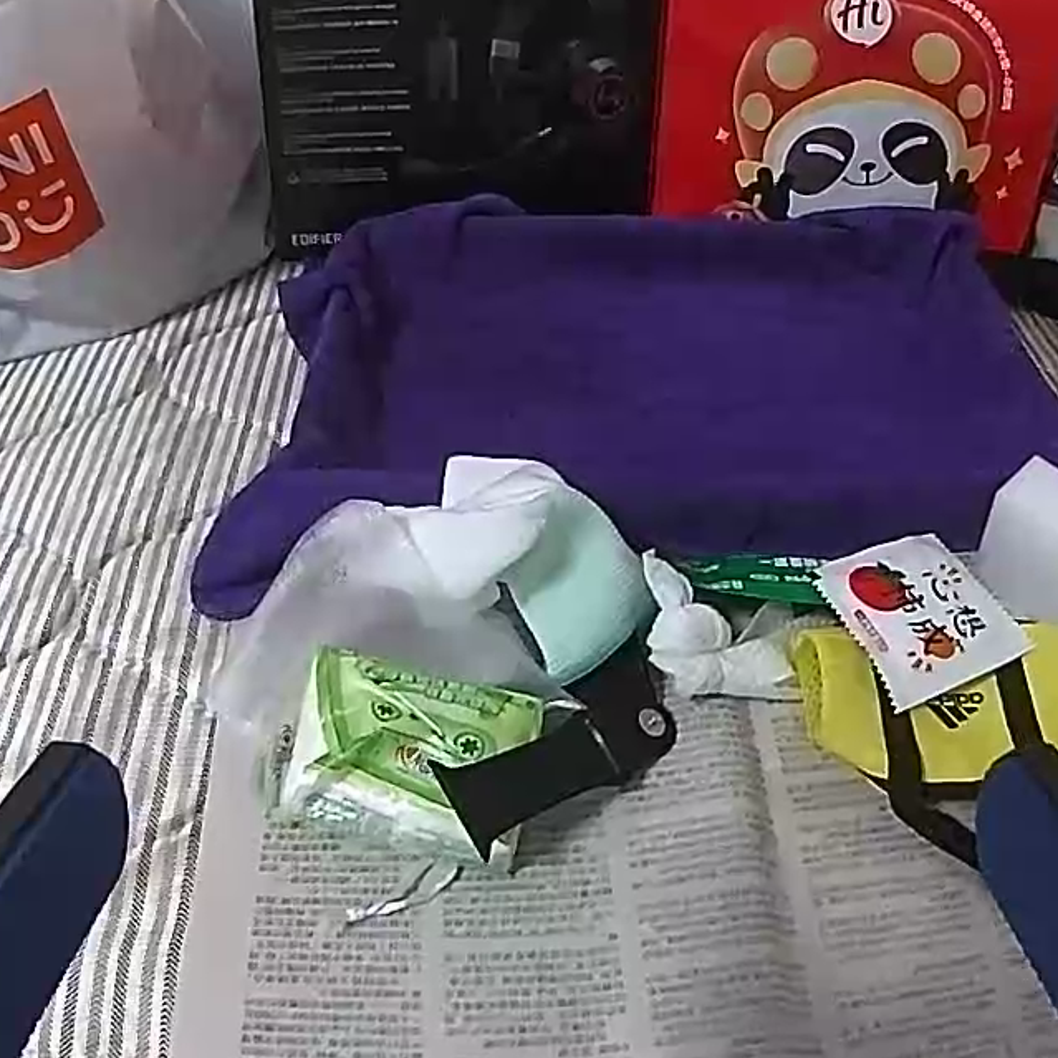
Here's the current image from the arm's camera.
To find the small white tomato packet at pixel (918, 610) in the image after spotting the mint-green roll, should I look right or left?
Right.
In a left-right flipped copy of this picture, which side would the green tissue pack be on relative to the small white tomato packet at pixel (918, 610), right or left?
Right.
